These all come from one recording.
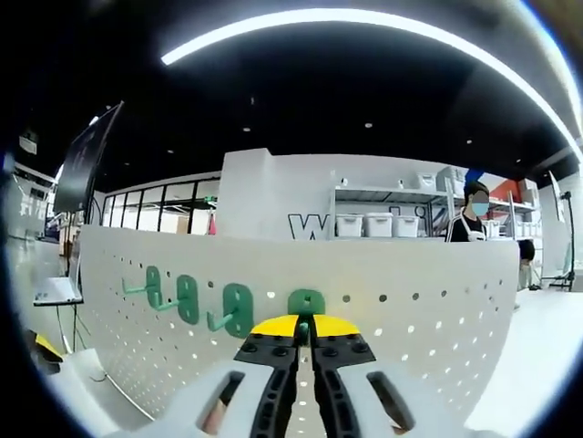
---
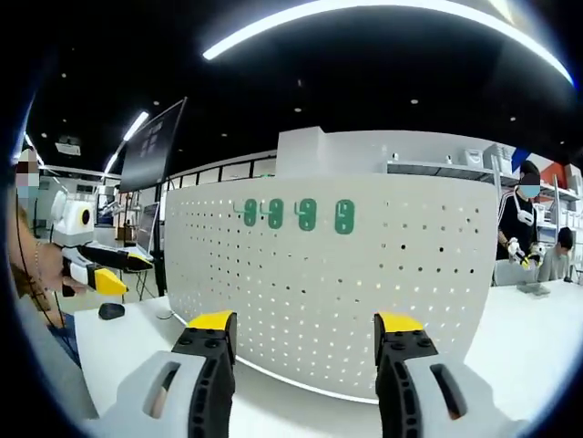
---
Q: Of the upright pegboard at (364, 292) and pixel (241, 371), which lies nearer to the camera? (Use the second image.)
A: the upright pegboard at (364, 292)
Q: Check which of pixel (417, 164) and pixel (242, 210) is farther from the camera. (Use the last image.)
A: pixel (417, 164)
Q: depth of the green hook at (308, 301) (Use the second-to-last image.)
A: 0.12 metres
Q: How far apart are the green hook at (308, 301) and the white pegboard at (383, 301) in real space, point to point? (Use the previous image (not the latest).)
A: 0.05 metres
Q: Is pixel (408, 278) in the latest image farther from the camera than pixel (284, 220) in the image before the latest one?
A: nope
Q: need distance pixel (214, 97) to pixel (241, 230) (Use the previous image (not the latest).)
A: 1.83 metres
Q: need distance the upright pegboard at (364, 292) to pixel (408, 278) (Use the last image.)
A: 0.06 metres
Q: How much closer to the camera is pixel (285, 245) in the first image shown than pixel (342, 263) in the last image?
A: 0.11 metres
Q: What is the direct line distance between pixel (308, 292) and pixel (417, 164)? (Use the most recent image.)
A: 2.20 metres
